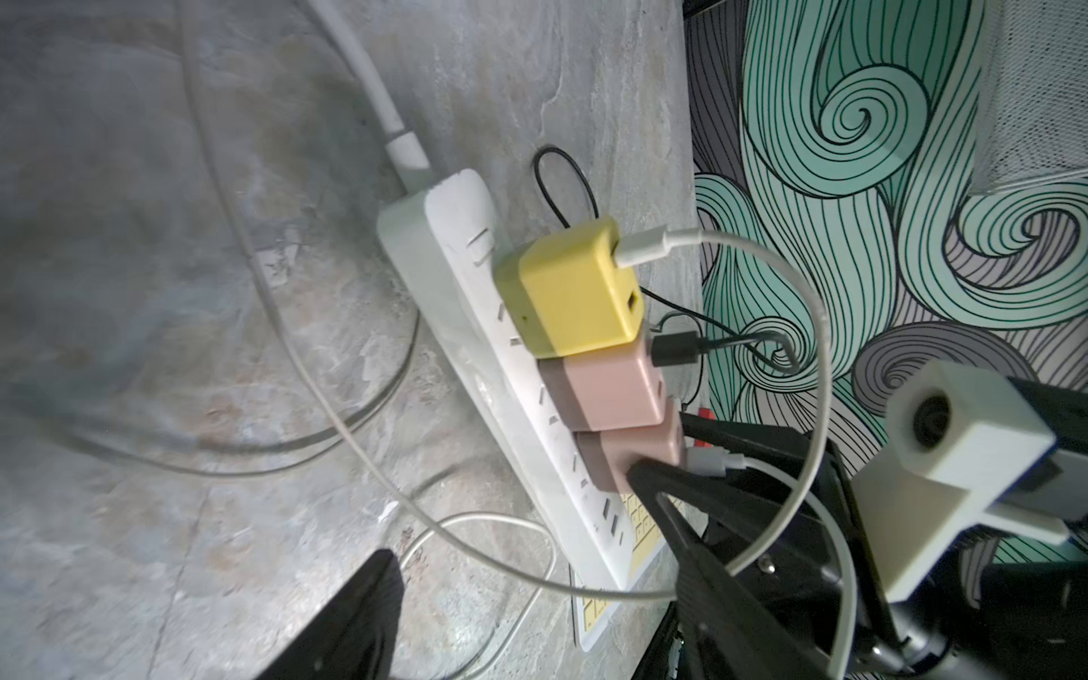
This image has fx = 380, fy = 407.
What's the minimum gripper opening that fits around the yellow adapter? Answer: 49 mm
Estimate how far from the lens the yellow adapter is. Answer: 138 mm
